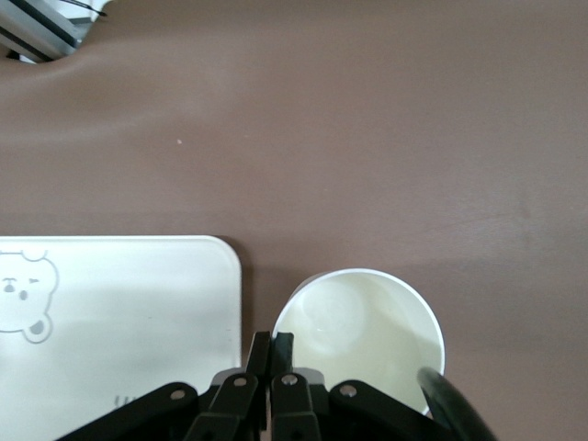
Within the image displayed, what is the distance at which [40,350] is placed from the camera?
0.339 metres

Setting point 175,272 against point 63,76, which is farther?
point 63,76

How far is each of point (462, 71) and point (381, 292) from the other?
225 mm

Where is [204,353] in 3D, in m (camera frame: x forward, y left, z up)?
(0.319, 0.083, -0.118)

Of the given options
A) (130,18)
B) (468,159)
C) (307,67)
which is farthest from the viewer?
(130,18)

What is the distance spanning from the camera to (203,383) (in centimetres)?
31.7

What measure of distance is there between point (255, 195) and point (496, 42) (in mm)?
250

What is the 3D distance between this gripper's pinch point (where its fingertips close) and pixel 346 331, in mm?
75

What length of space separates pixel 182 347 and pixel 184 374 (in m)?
0.024

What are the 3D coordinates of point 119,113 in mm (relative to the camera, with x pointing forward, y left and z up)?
(345, 172, 106)

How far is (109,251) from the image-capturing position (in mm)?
335

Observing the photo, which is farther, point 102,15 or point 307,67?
point 102,15

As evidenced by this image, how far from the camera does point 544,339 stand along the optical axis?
11.41 inches

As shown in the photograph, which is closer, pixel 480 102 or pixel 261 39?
pixel 480 102

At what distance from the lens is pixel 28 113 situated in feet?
1.168

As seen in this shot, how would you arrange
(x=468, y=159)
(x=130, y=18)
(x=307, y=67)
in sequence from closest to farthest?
(x=468, y=159)
(x=307, y=67)
(x=130, y=18)

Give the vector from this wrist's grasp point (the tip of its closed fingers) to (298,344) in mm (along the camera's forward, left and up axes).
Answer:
(59, -12, -17)

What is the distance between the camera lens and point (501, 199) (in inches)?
11.79

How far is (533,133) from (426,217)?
0.114 meters

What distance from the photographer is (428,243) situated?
0.305m

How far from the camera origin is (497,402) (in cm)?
29.2

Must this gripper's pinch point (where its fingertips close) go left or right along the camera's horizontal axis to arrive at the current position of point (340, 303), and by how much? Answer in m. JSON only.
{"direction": "right", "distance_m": 0.039}

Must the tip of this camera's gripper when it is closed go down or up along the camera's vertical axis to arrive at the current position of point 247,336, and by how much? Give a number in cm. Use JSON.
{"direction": "down", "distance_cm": 4.3}

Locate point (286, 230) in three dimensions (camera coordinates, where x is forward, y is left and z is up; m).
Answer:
(0.320, 0.009, -0.007)

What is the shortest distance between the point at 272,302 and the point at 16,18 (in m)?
0.323

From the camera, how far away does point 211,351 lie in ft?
1.042

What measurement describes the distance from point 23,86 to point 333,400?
1.403 feet
